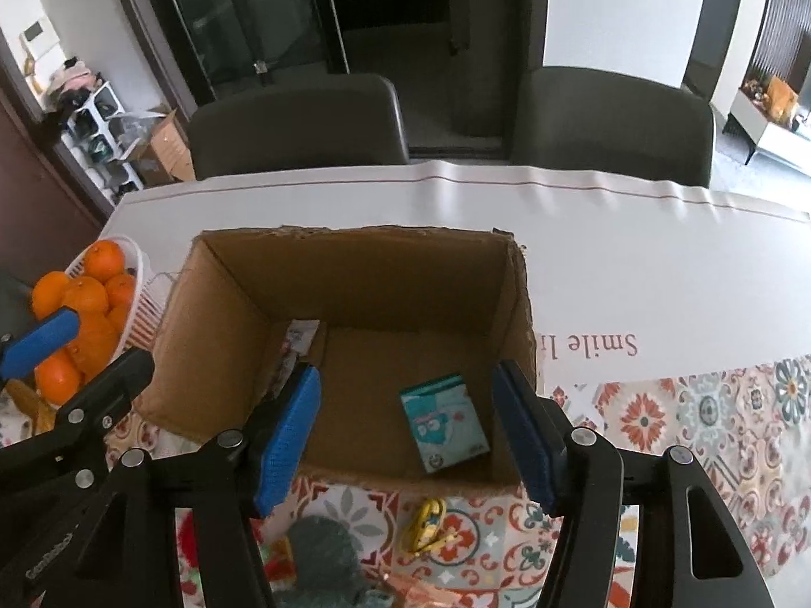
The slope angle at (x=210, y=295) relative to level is 90 deg.
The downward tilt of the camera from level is 62 deg.
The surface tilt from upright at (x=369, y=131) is 22 deg.
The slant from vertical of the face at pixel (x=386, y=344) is 86 deg.
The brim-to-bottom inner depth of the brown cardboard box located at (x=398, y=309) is 141 mm.
